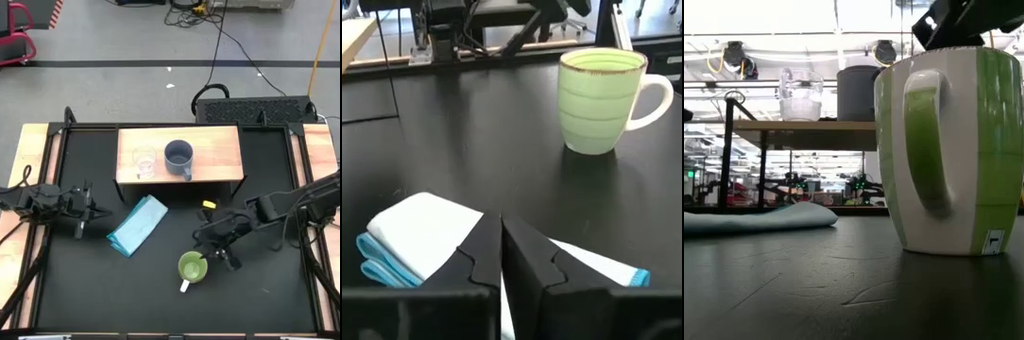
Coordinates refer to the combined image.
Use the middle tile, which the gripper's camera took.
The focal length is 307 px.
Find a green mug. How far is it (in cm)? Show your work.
Position in the image: (603, 99)
Endpoints: (558, 101), (671, 101)
Span in the image = 671 - 558 = 113 px
True span: about 12.0 cm
Depth = focal length * true span / span in the image = 307 * 12.0 / 113 = 32.6 cm
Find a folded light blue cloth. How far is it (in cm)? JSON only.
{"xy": [422, 231], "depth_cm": 25.9}
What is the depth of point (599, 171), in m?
0.334
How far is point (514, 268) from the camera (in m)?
0.082
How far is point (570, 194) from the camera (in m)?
0.308
